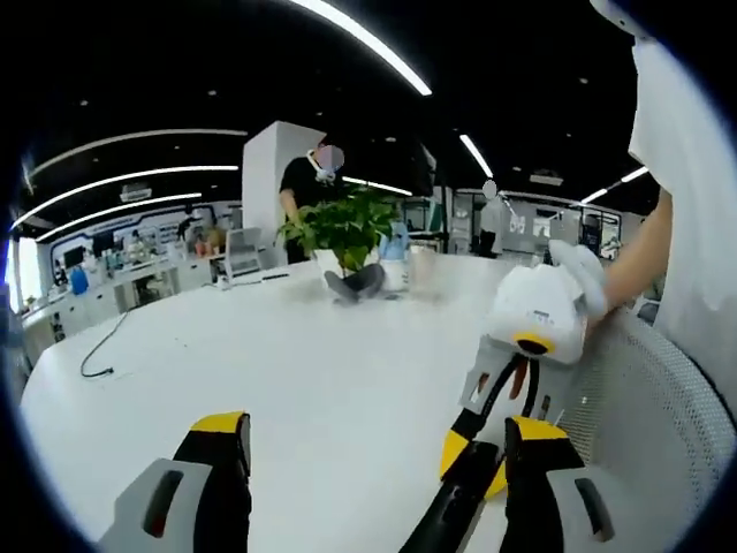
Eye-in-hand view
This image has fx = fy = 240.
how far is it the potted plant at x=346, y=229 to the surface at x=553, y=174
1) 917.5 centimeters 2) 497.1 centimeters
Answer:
2)
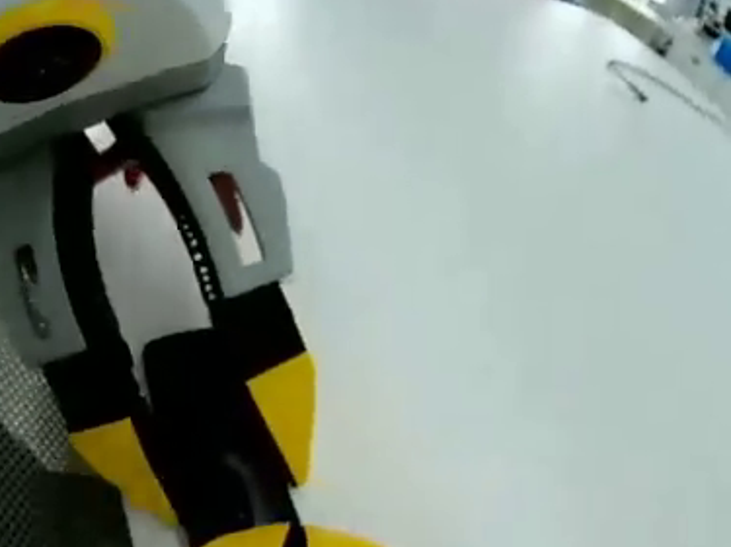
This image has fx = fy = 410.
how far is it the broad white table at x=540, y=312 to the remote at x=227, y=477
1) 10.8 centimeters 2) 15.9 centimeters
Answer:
2)
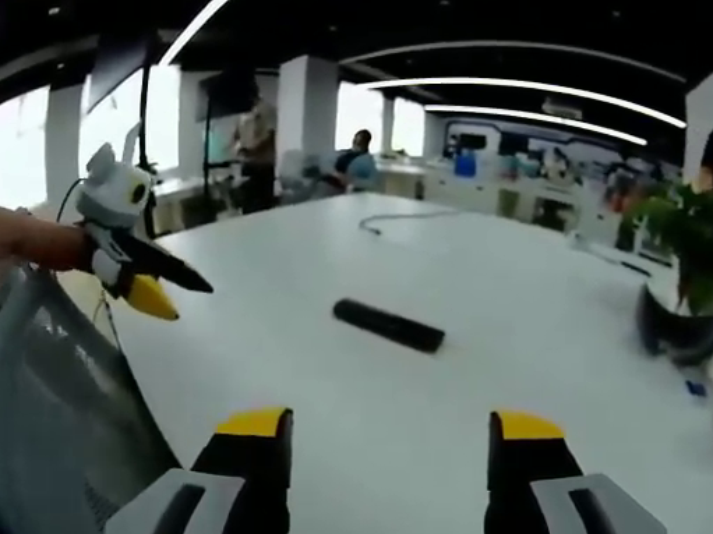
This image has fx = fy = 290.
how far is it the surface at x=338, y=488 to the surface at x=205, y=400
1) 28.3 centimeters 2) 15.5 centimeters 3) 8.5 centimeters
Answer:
2)
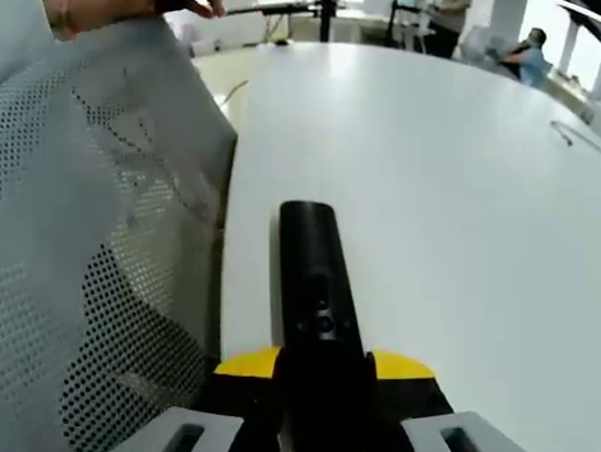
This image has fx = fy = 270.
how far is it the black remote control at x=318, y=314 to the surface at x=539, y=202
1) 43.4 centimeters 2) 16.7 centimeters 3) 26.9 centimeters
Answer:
3)
